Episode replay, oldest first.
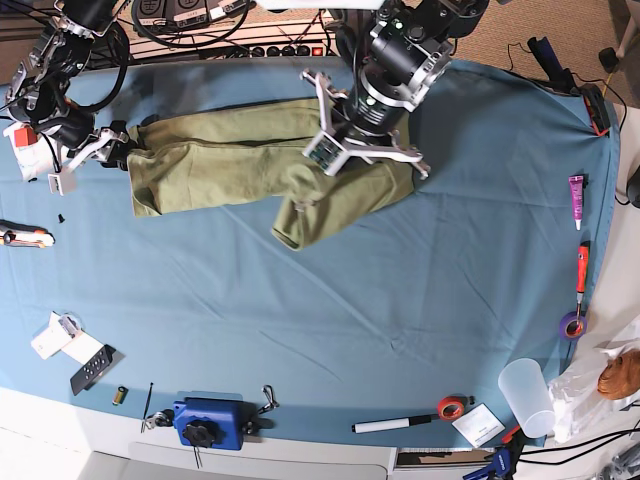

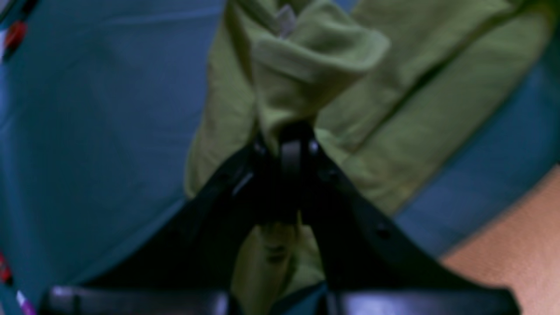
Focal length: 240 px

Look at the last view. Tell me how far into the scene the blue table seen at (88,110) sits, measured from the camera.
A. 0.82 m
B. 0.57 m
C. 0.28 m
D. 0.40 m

C

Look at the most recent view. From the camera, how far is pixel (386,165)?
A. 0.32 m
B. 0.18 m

B

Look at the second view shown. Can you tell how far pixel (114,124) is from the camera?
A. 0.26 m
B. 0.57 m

A

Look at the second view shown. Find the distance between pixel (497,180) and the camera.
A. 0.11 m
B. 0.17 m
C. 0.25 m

B

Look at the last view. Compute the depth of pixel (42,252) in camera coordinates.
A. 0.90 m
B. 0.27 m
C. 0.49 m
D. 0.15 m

B

